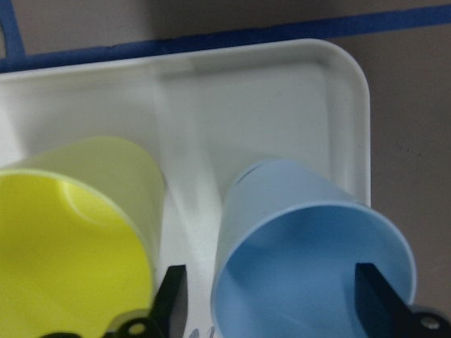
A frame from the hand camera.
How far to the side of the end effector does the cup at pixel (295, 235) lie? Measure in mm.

19 right

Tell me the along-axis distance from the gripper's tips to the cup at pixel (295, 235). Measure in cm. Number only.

5.5

